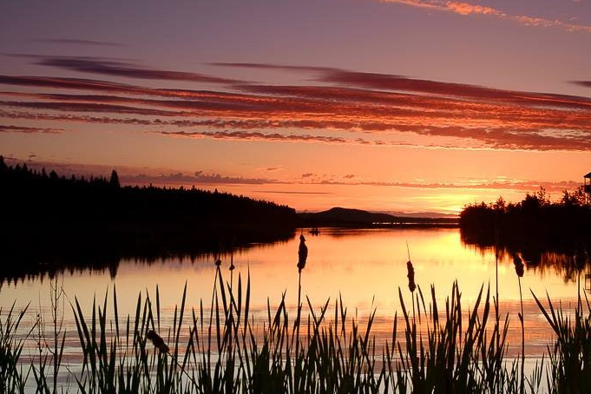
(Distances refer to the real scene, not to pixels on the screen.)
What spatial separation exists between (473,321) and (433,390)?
49 cm

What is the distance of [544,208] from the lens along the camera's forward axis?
197 ft

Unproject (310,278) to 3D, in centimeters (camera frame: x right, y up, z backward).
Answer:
(48, -265, -2889)

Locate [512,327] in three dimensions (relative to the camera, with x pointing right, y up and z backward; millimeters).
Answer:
(3808, -2295, -15719)

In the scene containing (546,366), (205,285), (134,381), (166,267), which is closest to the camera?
(134,381)

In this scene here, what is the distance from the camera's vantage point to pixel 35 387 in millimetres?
10678

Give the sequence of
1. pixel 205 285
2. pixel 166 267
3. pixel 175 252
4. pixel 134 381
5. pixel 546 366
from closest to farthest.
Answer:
pixel 134 381
pixel 546 366
pixel 205 285
pixel 166 267
pixel 175 252

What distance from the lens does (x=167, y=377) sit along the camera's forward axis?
5.39 m

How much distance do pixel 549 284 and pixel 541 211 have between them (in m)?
36.3

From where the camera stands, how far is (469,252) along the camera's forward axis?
159ft

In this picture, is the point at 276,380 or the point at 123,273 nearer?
the point at 276,380

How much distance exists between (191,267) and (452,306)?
28.4 meters

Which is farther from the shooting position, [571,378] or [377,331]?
[377,331]

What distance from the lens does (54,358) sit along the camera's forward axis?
5.37m

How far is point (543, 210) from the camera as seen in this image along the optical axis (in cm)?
6016

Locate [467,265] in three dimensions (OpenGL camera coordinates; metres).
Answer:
(7.20, -2.86, -37.39)

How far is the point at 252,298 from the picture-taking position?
21.9 meters

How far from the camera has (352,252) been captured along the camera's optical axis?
46546 mm

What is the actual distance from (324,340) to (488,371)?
40.8 inches

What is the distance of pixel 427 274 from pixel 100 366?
26085mm

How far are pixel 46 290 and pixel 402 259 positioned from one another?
21.6 metres

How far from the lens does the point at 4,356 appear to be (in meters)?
7.80

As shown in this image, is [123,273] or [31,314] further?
[123,273]
